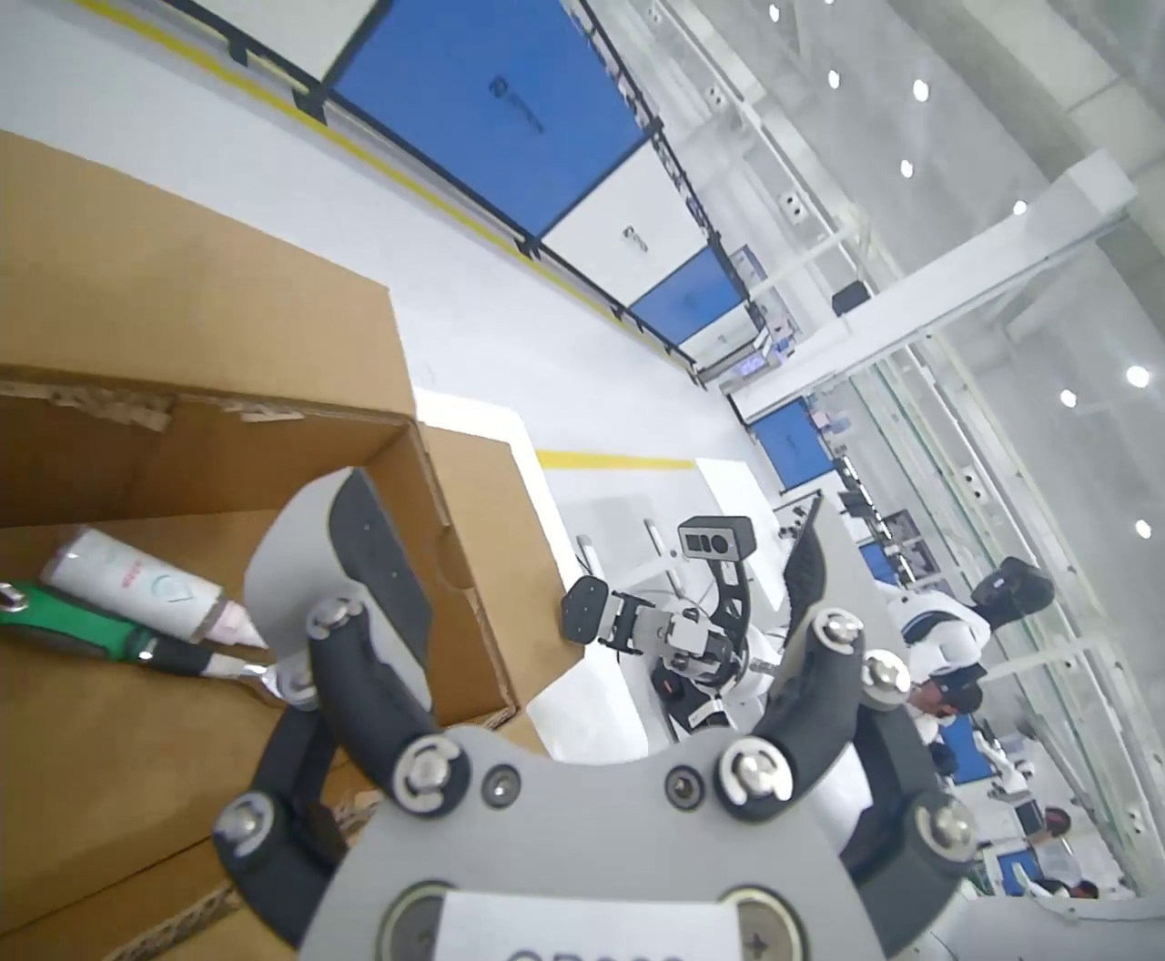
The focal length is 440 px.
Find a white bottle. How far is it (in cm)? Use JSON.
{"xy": [119, 579], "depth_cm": 24.3}
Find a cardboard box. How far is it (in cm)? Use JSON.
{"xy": [187, 365], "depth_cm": 21.5}
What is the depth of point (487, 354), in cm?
218.3
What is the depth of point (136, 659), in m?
0.25
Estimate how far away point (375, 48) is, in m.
1.76
